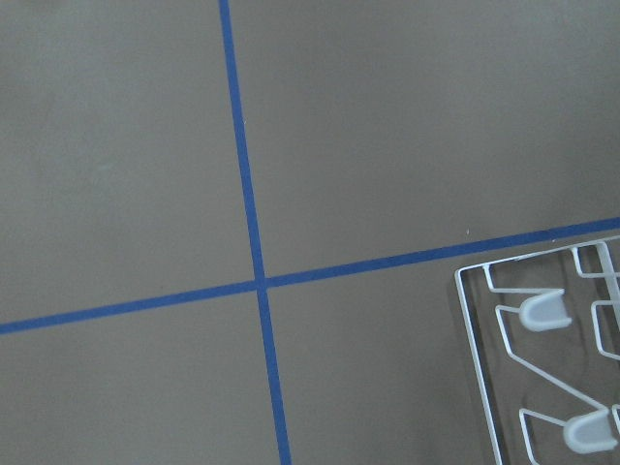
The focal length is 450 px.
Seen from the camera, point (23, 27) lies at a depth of 487 mm.
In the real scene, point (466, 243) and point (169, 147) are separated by 306 mm, point to point.
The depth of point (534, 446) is 390 mm.
